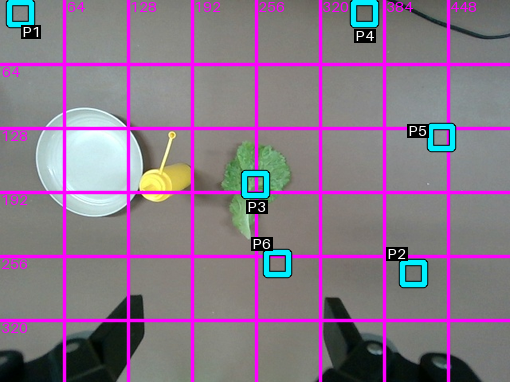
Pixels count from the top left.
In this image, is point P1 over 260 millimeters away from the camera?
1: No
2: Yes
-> 2
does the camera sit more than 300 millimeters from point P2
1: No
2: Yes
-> 2
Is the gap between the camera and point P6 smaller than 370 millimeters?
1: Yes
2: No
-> 2
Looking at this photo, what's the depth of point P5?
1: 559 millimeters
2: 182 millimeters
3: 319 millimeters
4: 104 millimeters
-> 1
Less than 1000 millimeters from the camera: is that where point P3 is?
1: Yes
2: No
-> 1
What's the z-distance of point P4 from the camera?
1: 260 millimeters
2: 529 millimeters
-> 2
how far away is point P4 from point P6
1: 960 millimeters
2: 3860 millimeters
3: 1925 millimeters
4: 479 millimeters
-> 4
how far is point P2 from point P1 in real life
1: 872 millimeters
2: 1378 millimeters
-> 1
